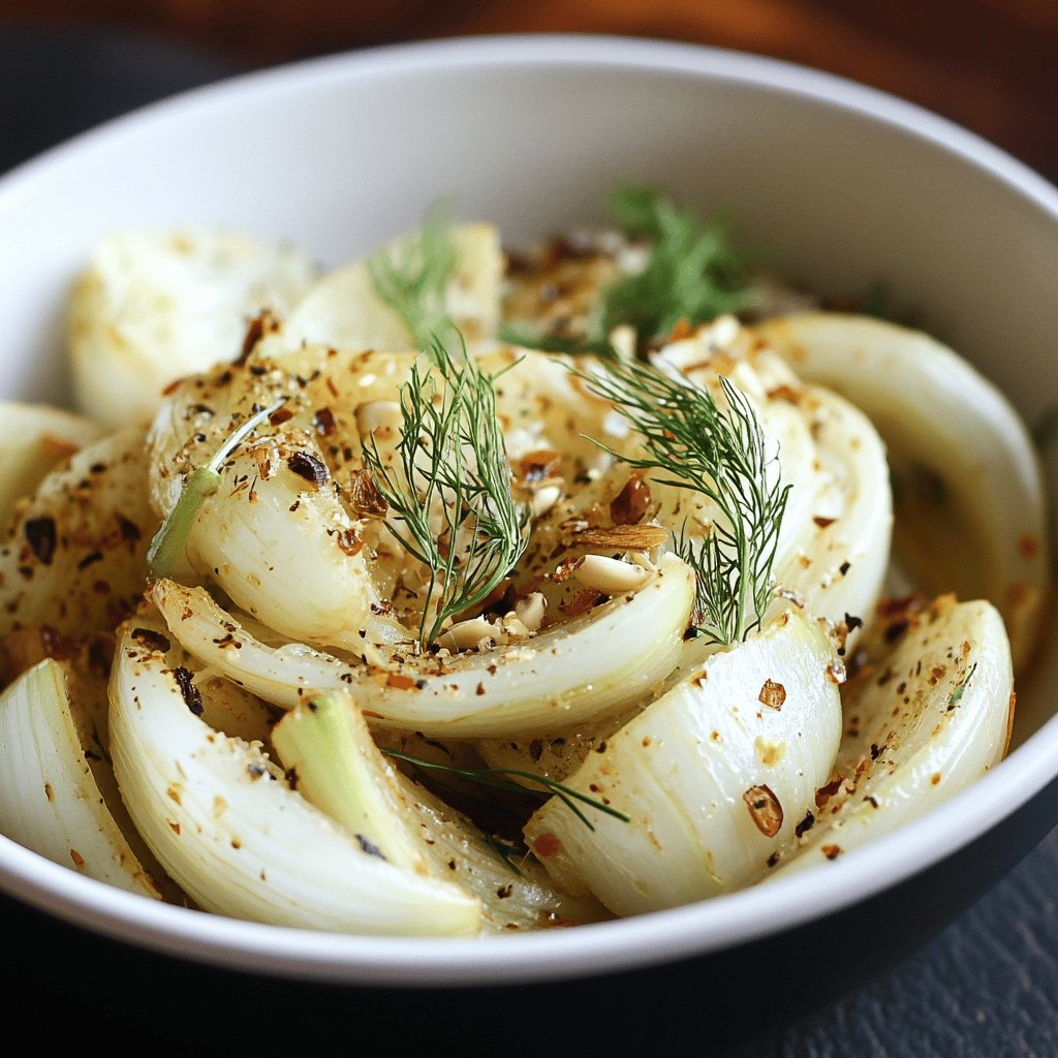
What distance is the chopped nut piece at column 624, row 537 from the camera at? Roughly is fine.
approx. 11 inches
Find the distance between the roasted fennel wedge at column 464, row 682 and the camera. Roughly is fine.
approx. 10 inches
